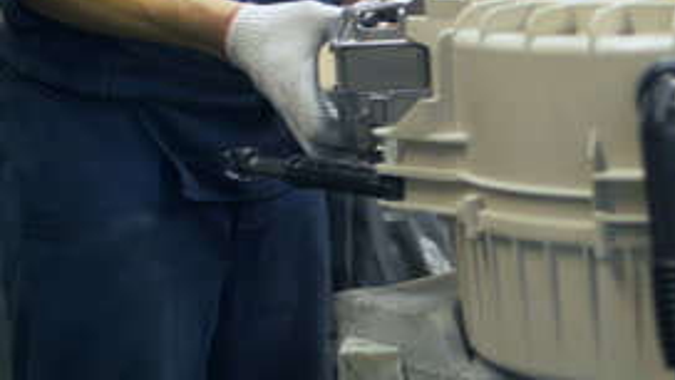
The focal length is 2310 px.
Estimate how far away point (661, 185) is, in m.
1.710
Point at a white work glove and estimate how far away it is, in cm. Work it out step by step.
Location: (289, 65)
Endpoints: (264, 6), (326, 155)
Apparent size = √((326 − 264)² + (155 − 6)²) = 161 px
Physical size ≈ 14.5 cm
Distance from the camera = focal length × physical size ÷ apparent size = 2310 × 14.5 ÷ 161 = 208.0 cm
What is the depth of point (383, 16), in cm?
197.5
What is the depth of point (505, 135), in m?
1.817
